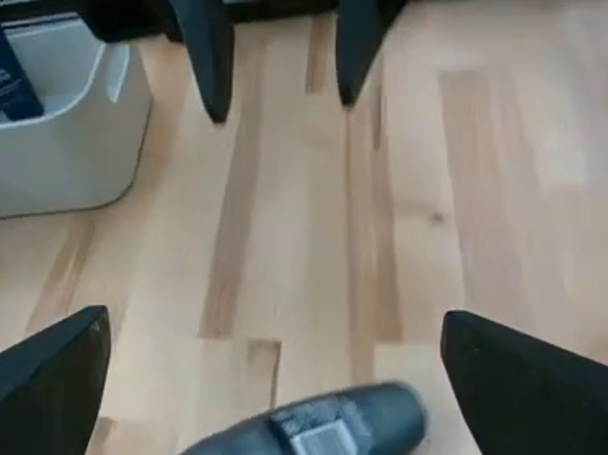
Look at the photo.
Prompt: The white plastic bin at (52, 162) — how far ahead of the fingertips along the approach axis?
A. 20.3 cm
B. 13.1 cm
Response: A

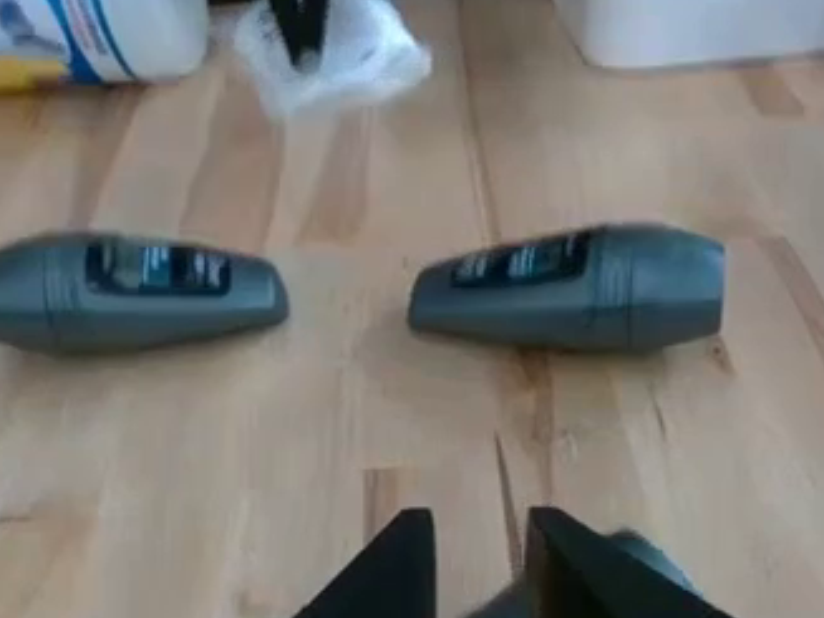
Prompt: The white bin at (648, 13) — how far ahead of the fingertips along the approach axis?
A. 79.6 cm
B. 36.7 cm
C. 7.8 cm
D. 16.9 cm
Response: B

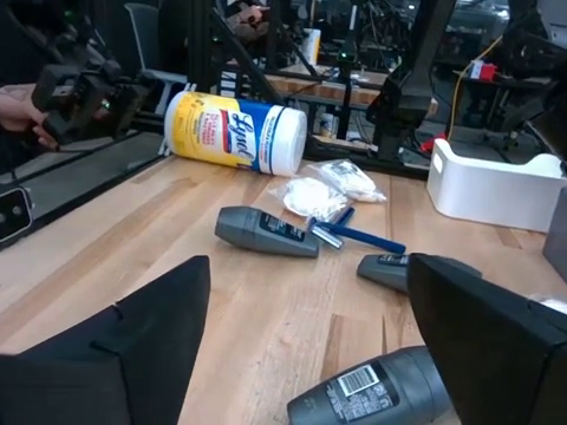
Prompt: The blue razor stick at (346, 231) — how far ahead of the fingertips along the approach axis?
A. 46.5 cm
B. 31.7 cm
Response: B

